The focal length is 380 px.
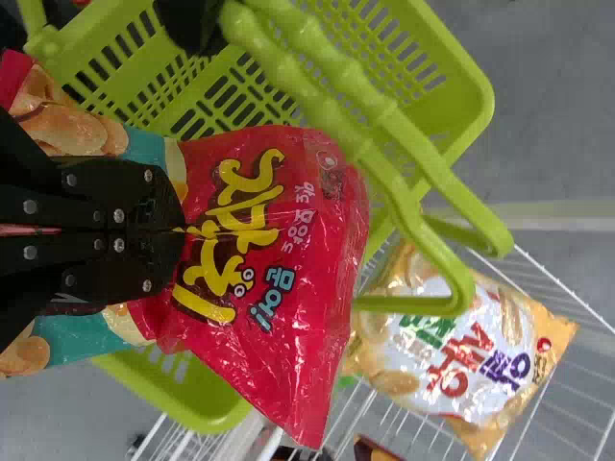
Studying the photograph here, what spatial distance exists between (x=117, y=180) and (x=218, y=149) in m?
0.106

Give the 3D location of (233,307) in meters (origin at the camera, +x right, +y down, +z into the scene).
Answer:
(-0.036, 0.037, 0.175)

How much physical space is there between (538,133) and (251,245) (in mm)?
1268

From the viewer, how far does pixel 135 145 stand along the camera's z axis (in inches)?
8.27

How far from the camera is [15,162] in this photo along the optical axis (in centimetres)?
9.6

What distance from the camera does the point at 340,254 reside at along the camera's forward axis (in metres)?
0.178

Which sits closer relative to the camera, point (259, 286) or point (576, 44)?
point (259, 286)

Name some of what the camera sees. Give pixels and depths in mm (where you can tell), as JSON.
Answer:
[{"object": "Jagalchi snack bag", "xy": [280, 221], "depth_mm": 180}, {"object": "green basket", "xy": [480, 92]}, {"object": "red snack bag", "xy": [317, 207], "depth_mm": 179}]

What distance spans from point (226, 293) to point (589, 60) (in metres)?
1.486

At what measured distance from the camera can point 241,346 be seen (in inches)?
6.74

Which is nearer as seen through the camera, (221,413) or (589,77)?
(221,413)

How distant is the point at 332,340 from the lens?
6.80 inches

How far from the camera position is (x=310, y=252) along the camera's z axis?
17.4cm

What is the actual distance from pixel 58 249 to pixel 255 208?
9.2 centimetres

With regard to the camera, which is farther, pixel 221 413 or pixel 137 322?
pixel 221 413

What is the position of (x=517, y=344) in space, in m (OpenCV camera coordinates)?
(0.208, 0.118, 0.380)

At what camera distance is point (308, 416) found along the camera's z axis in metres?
0.167

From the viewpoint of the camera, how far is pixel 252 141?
22.3cm
